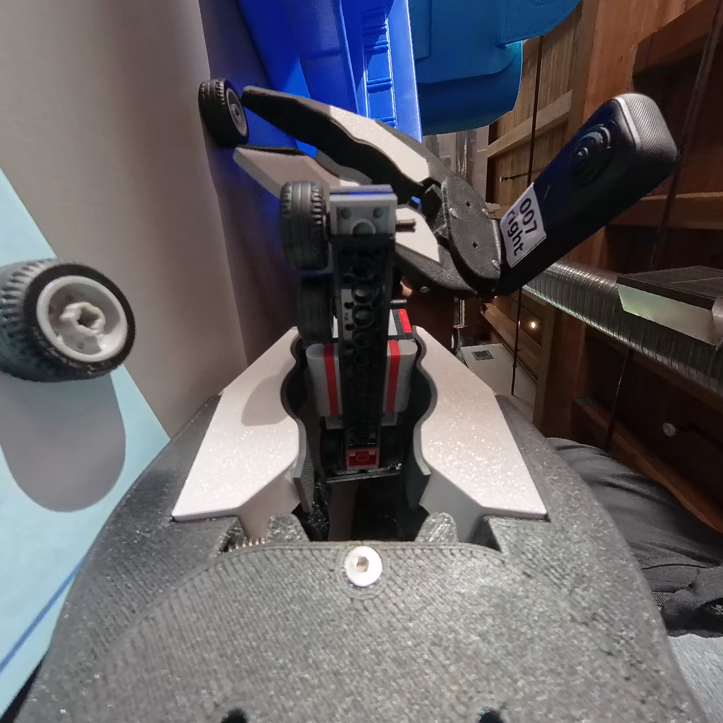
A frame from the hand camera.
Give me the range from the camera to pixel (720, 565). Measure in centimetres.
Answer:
22.8cm or so.
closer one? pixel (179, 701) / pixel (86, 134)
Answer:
Pixel (179, 701) is nearer the lens.
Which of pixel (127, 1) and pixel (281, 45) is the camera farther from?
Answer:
Looks like pixel (281, 45).
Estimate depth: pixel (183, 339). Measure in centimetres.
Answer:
The camera is 9.1cm from pixel (183, 339).
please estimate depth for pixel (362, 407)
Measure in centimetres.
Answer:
Estimated at 11.1cm.
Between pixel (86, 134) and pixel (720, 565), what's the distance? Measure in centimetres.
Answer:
About 42.0cm apart.
